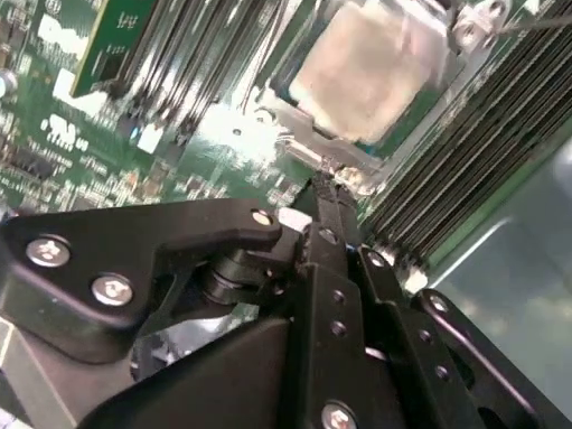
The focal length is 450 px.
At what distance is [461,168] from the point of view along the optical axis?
0.635 ft

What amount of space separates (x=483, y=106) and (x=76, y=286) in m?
0.17

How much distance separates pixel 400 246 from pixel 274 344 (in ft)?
0.47

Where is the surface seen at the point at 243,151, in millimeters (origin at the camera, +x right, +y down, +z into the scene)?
(-18, -27, 195)

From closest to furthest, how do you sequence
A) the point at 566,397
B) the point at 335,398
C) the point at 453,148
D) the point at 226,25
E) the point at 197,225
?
the point at 335,398 < the point at 197,225 < the point at 566,397 < the point at 226,25 < the point at 453,148

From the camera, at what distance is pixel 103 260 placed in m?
0.07

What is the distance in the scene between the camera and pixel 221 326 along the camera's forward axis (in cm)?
27.1

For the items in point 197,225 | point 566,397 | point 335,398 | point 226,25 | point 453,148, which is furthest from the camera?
point 453,148

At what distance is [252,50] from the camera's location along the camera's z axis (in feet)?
0.56

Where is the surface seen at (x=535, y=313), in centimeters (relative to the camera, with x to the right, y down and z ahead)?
(9.3, 3.7, 16.1)

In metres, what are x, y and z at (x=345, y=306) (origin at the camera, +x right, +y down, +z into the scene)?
(0.012, 0.019, 0.090)

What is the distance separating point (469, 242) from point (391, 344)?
136 millimetres

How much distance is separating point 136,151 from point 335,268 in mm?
123

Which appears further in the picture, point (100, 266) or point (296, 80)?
point (296, 80)

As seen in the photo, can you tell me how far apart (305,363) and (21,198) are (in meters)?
0.20

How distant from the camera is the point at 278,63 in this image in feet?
0.57

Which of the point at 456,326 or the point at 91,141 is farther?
the point at 91,141

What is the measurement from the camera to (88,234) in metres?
0.08

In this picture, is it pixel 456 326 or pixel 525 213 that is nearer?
pixel 456 326

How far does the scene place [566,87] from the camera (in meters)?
0.17

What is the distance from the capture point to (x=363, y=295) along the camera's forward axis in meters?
0.11

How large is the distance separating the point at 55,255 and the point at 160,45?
12.4 cm

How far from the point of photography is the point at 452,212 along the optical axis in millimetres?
204
